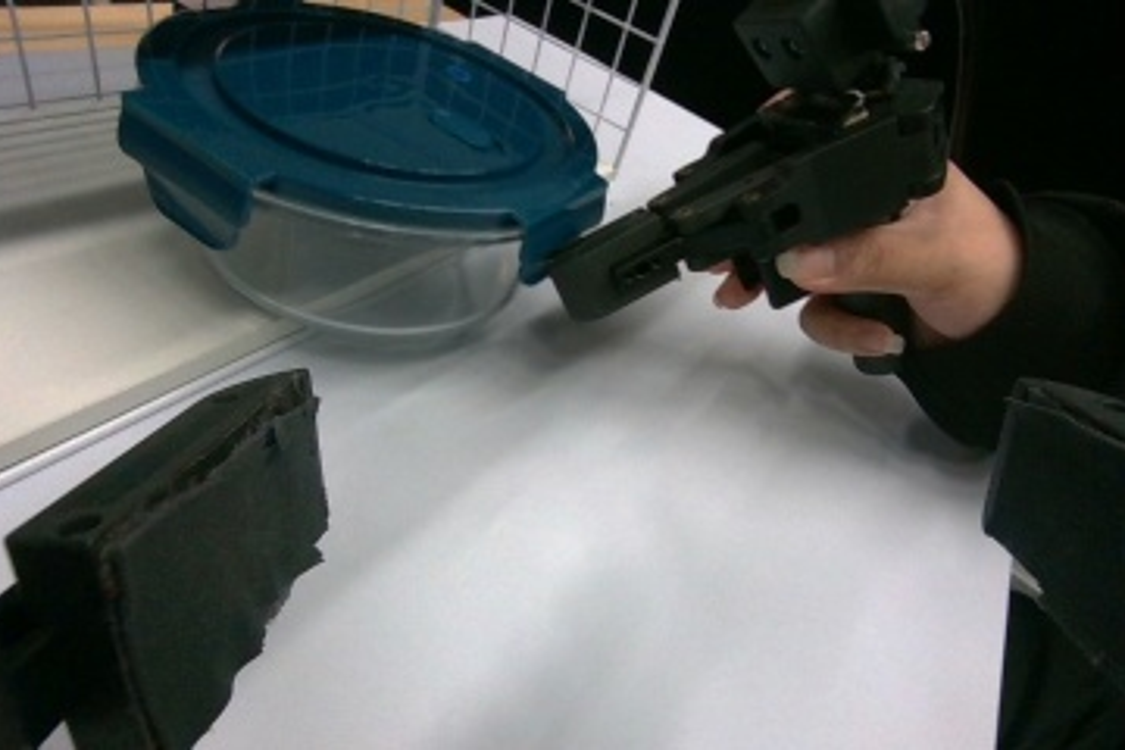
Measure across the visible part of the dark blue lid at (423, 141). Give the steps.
Physical size ≈ 14.3 cm
Endpoints: (124, 111), (594, 159)
Apparent size = √((594 − 124)² + (159 − 111)²) = 472 px
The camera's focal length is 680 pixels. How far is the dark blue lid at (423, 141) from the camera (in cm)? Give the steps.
Depth = focal length × physical size / apparent size = 680 × 14.3 / 472 = 20.6 cm
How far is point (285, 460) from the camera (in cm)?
7.7
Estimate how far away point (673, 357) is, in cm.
31.5
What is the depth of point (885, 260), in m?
0.228
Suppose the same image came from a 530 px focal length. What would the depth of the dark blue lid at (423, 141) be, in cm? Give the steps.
Depth = focal length × physical size / apparent size = 530 × 14.3 / 472 = 16.1 cm
